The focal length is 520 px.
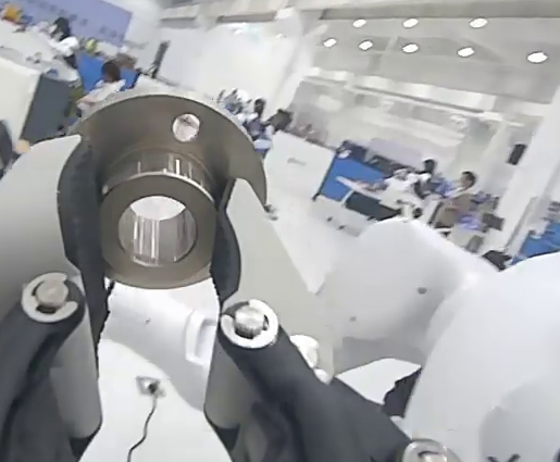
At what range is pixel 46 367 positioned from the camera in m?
0.08

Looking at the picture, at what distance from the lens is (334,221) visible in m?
7.75

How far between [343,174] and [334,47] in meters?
2.13

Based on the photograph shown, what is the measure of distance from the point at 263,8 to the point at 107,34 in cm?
248.8

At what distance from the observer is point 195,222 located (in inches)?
5.20

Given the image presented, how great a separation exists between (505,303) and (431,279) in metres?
0.10

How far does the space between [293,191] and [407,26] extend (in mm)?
3178

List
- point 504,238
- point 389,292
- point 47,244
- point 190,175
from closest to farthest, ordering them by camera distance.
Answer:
1. point 47,244
2. point 190,175
3. point 389,292
4. point 504,238

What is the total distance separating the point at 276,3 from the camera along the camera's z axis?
26.228 ft

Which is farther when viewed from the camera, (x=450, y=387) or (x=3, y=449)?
(x=450, y=387)

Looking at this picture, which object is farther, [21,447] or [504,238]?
[504,238]

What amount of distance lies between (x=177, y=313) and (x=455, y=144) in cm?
822.1

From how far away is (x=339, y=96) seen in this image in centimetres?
845.5

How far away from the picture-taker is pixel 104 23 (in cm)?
691.0

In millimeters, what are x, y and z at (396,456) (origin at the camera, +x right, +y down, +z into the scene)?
(17, 33, 84)

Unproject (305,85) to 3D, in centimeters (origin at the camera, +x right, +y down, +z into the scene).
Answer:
(39.7, -227.7, 832.3)

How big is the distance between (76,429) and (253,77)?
807.4 cm

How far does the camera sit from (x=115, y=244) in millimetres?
128

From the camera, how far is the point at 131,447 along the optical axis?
1.88 m

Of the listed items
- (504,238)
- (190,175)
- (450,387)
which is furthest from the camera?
(504,238)

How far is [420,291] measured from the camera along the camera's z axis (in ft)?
1.54

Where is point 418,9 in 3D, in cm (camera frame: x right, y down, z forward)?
(208.7, -337.7, 832.7)

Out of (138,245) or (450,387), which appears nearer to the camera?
(138,245)
